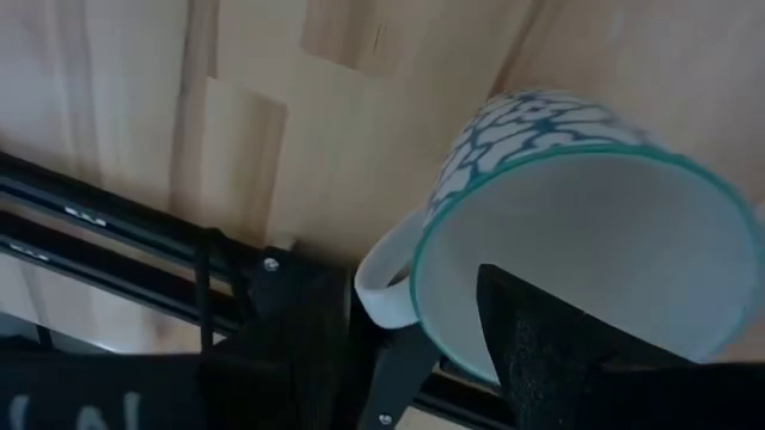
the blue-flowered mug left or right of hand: Right
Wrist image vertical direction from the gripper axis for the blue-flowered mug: Up
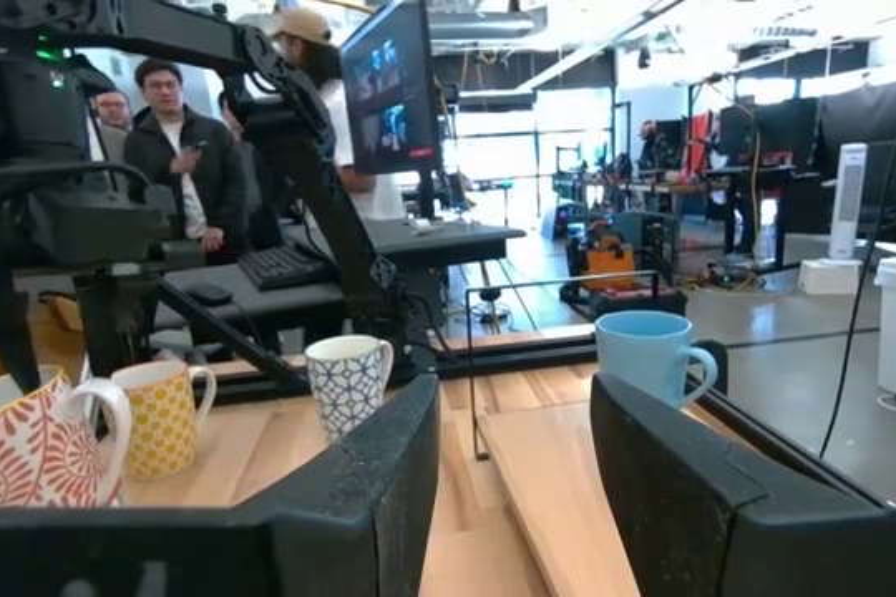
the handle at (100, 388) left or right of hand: Left
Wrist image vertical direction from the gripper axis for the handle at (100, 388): Down
